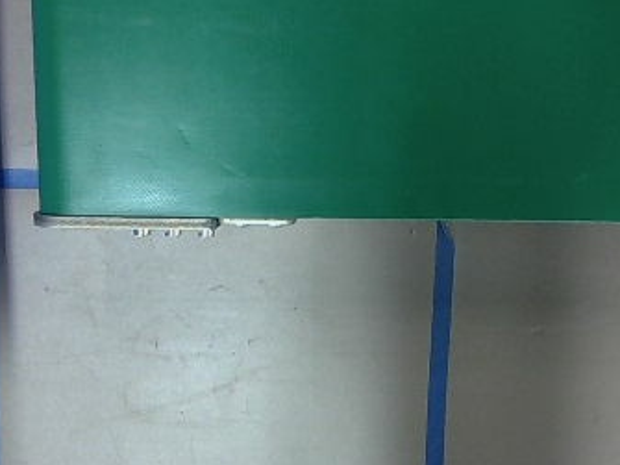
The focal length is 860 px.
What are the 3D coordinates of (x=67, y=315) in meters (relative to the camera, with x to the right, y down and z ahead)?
(-0.127, 0.044, 0.463)

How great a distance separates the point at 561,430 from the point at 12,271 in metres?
0.305

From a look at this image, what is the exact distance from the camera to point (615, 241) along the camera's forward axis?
443 mm

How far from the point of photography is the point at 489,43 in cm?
36.6

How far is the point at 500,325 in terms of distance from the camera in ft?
1.485

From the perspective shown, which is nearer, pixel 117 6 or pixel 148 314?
pixel 117 6

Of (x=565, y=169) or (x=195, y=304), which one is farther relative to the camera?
(x=195, y=304)

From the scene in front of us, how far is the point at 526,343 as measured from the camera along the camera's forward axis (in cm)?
45.4

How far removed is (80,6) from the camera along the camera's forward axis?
372 millimetres

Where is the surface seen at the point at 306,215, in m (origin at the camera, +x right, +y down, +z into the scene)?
(-0.001, -0.007, 0.378)

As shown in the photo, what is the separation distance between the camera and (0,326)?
1.528 feet

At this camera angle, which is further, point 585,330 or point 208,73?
point 585,330

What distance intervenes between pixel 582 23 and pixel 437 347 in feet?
0.607

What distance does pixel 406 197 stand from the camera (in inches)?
14.78

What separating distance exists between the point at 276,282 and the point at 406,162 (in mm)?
116

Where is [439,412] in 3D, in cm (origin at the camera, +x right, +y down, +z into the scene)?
(7.0, 9.7, 46.1)

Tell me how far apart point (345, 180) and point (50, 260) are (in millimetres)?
175

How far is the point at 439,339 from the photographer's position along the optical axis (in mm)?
456

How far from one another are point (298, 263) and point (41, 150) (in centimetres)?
14.1

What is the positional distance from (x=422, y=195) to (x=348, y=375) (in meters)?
0.130

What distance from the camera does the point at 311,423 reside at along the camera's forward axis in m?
0.466
